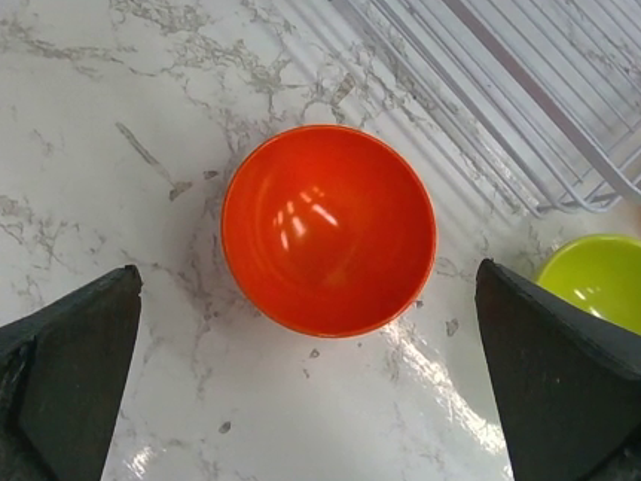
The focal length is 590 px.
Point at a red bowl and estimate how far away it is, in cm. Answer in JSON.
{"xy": [329, 230], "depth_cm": 33.0}
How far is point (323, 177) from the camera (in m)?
0.332
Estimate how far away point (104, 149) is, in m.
0.350
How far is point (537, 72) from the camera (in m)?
0.421
